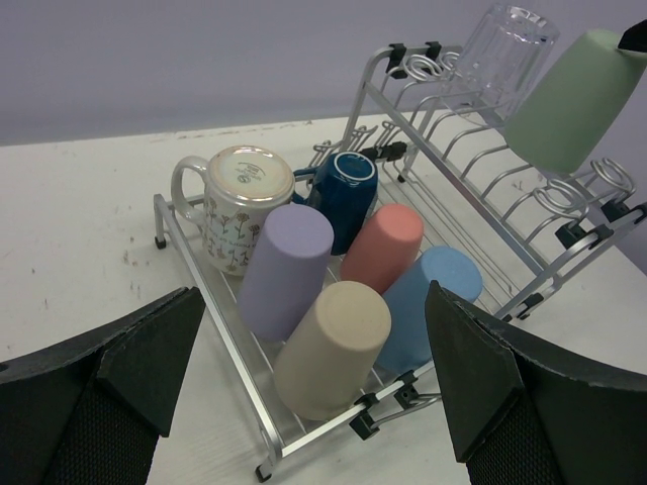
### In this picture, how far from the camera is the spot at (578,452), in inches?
2.5

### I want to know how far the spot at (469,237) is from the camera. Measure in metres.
0.635

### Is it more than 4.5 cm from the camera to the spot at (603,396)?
Yes

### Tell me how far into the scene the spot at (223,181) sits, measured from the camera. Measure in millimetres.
364

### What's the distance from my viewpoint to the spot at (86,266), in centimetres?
45.1

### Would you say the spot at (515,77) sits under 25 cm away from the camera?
No

